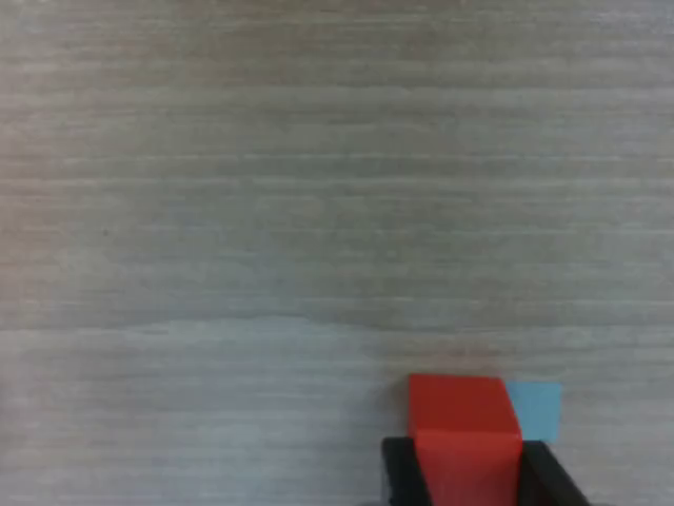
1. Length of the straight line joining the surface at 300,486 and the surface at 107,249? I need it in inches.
3.4 inches
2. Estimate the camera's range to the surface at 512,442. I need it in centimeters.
14.5 centimeters
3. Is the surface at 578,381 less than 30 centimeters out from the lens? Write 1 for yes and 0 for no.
1
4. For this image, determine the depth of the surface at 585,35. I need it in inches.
5.7 inches
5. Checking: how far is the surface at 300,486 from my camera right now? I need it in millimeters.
190 millimeters
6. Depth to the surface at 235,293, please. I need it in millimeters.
170 millimeters
